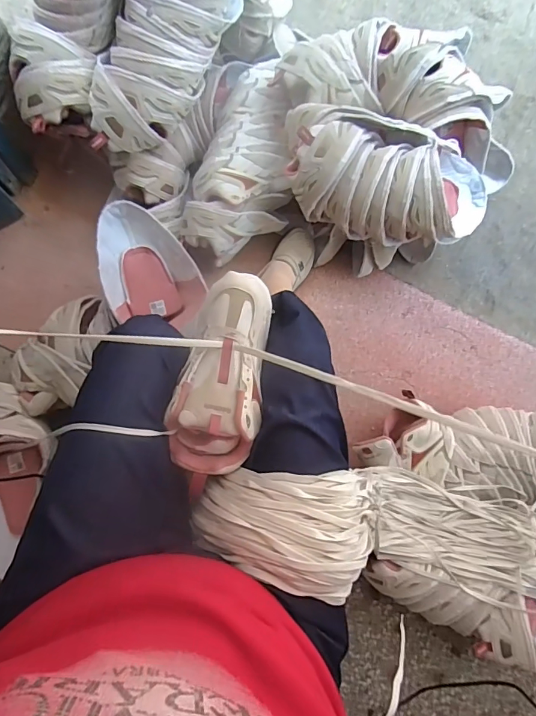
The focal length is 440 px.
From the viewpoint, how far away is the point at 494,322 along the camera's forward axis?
105.8cm

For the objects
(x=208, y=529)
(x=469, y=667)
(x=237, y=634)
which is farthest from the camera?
(x=469, y=667)

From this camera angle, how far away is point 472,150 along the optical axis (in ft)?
3.12

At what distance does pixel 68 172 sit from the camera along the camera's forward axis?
0.94 m

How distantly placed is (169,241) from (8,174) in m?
0.45

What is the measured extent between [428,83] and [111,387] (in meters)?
0.81

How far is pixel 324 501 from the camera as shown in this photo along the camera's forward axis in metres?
0.46

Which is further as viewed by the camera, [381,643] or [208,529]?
[381,643]

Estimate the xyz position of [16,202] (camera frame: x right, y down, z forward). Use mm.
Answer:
(-527, -325, 923)

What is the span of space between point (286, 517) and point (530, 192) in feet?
3.87

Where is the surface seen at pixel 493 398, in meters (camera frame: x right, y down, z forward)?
(0.510, 0.091, 1.000)

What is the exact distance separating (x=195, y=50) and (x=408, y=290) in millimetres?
640

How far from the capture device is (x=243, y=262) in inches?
37.80

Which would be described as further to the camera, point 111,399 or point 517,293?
point 517,293

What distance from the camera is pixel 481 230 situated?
110.8 cm

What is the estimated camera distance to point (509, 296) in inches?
42.86

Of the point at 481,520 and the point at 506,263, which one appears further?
the point at 506,263

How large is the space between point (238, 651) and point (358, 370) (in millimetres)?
707

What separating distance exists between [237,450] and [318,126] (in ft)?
1.89

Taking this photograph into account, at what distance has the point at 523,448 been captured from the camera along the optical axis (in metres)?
0.35

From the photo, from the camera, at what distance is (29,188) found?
0.94 metres

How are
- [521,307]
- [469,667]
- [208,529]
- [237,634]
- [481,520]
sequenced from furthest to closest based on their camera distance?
1. [521,307]
2. [469,667]
3. [481,520]
4. [208,529]
5. [237,634]

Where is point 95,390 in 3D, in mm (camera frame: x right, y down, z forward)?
(-194, 37, 495)
